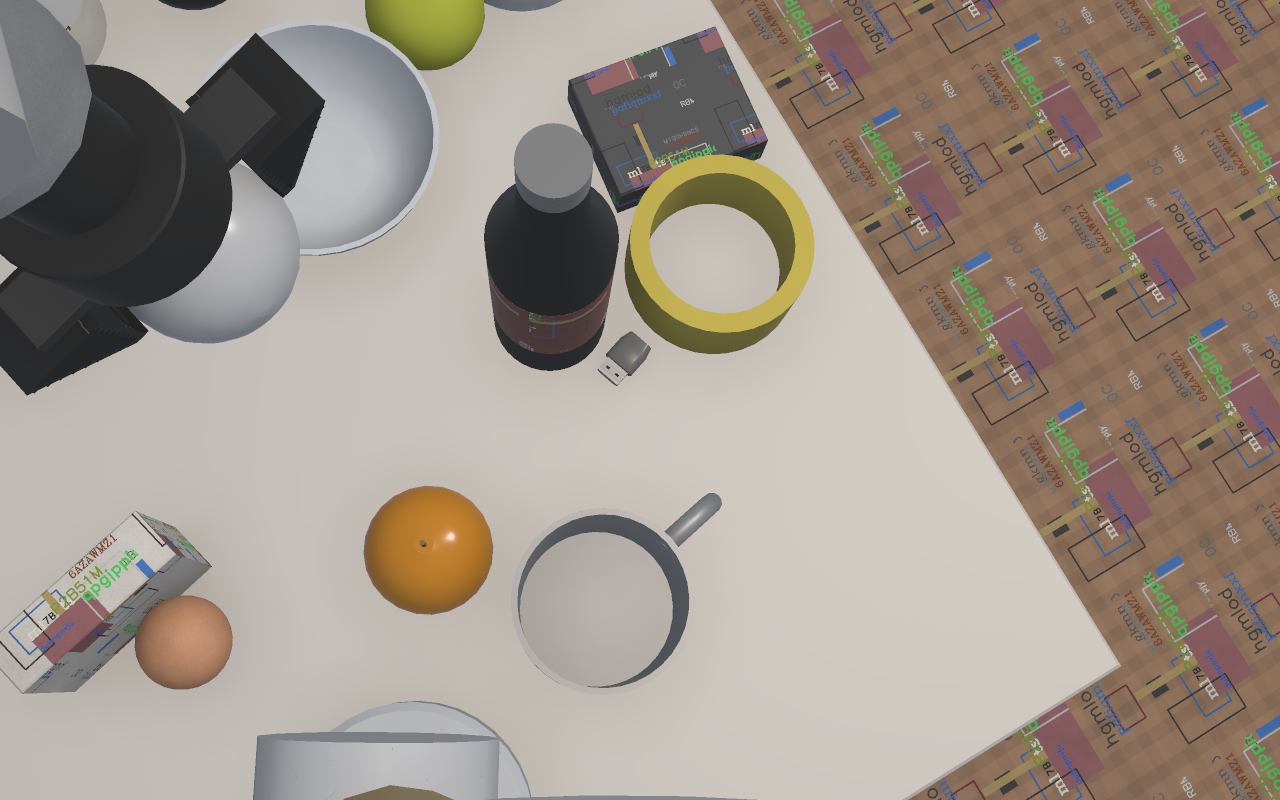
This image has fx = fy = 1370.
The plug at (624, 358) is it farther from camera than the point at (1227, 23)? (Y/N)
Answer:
N.
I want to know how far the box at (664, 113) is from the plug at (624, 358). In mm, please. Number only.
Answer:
135
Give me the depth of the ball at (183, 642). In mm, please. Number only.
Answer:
651
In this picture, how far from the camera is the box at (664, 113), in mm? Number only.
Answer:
740
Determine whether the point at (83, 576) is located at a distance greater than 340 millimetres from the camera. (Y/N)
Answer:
Y.
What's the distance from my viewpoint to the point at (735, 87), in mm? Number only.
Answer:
746
